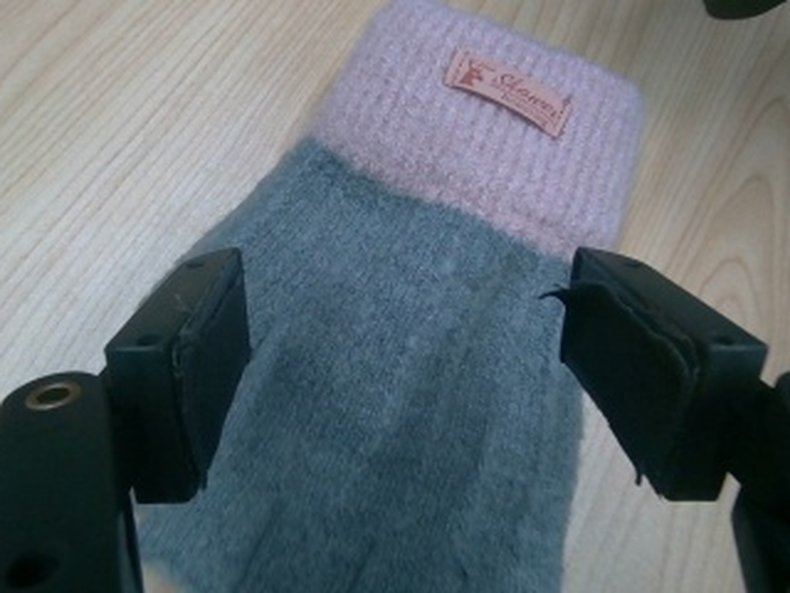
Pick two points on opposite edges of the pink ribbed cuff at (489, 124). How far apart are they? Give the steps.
Actual size ≈ 7.7 cm
Opposite edges: (350, 66), (627, 183)
Apparent size = √((627 − 350)² + (183 − 66)²) = 301 px
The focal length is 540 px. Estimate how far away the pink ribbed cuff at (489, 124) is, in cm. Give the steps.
Depth = focal length × actual size / apparent size = 540 × 7.7 / 301 = 13.8 cm
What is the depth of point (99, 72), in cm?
16.7
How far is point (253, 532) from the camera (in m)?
0.111
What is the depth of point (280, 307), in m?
0.123
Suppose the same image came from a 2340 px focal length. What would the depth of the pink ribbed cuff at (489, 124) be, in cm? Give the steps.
Depth = focal length × actual size / apparent size = 2340 × 7.7 / 301 = 59.9 cm
